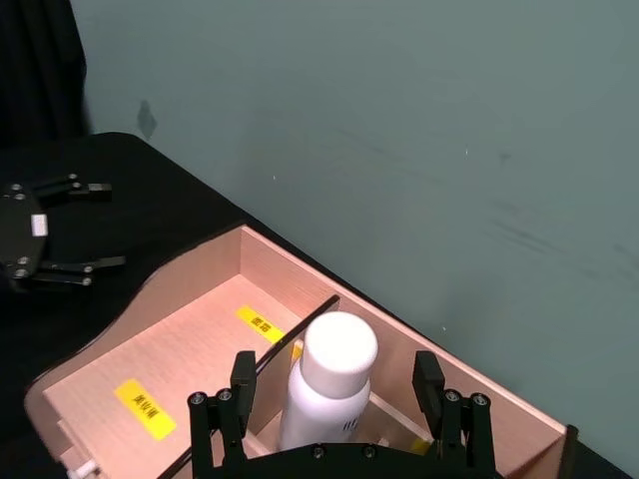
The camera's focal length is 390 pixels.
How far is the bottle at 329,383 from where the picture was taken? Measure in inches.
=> 7.1 in
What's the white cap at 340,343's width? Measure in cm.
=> 3.2 cm
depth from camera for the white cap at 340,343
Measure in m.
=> 0.184 m
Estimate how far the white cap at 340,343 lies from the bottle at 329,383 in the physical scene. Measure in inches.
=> 0.7 in
